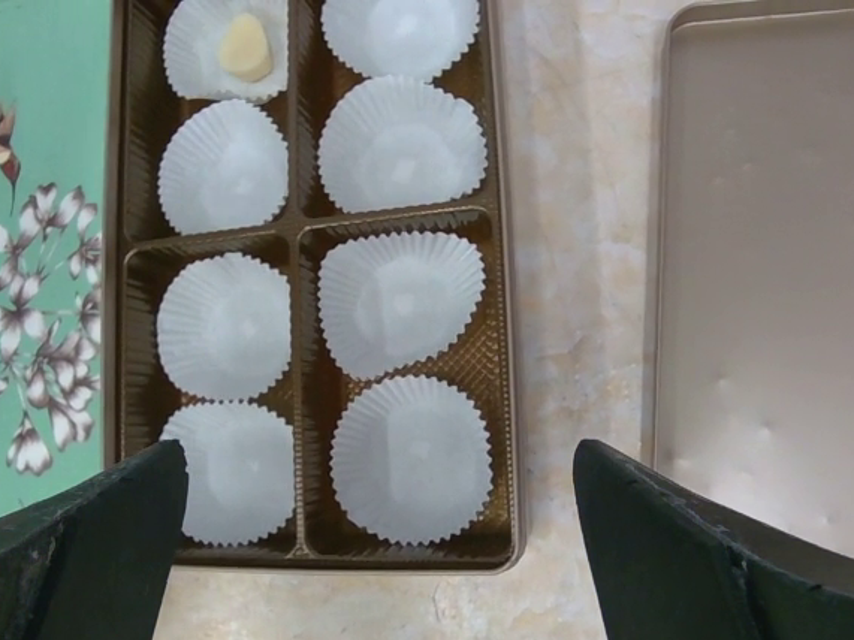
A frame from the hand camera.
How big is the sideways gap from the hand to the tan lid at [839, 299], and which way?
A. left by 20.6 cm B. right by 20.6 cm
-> B
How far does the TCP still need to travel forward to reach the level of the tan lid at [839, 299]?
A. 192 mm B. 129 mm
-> B
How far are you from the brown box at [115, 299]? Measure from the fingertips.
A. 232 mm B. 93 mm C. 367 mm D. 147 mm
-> A
